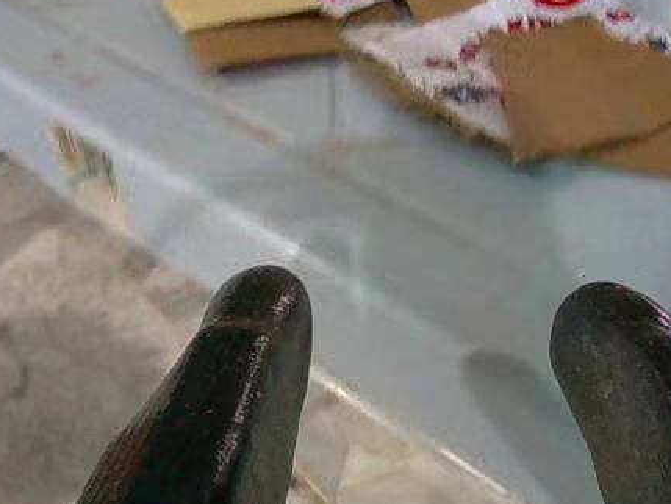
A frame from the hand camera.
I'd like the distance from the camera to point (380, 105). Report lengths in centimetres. 19.3cm.
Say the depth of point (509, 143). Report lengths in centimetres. 17.6cm.
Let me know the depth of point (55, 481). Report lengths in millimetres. 865mm.
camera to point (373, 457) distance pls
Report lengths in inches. 35.1in.
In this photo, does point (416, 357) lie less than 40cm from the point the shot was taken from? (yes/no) Yes.
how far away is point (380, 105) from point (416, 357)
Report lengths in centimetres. 8.5cm.
